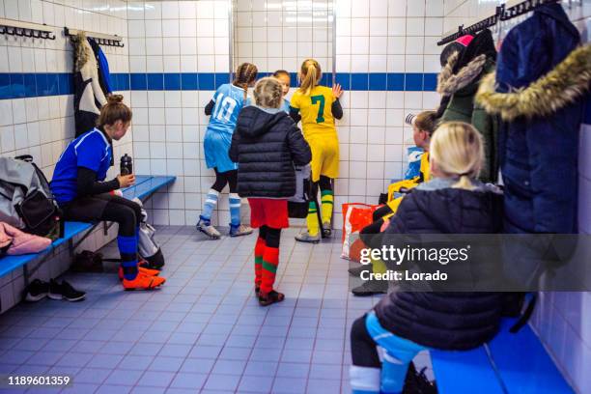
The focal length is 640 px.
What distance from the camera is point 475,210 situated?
2355mm

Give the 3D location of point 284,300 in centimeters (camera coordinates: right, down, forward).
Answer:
(-8, 74, 455)

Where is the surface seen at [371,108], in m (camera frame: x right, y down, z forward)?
(0.74, -0.86, 6.20)

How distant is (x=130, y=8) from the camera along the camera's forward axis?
20.6ft

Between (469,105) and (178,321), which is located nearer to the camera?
(469,105)

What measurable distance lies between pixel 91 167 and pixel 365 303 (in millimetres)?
2157

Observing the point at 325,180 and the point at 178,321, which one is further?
the point at 325,180

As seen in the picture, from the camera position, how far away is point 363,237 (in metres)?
4.13

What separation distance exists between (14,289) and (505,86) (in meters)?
3.58

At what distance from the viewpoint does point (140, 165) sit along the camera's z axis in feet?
21.6

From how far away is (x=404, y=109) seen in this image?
6.16 metres

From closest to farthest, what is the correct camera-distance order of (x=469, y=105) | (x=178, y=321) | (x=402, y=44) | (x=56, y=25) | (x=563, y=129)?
(x=563, y=129) < (x=469, y=105) < (x=178, y=321) < (x=56, y=25) < (x=402, y=44)

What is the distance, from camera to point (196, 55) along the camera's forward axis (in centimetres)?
628

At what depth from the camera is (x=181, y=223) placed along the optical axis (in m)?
6.68

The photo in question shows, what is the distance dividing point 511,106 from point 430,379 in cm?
169

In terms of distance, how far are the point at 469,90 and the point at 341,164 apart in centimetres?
323

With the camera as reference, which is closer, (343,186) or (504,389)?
(504,389)

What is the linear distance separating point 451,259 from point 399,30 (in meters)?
4.05

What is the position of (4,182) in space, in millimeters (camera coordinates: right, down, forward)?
(-1783, -92, 3896)

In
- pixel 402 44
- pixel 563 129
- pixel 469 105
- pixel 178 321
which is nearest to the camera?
pixel 563 129

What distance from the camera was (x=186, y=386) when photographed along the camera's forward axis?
11.0 ft

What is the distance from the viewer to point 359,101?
6.19 m

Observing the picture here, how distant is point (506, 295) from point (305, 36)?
490cm
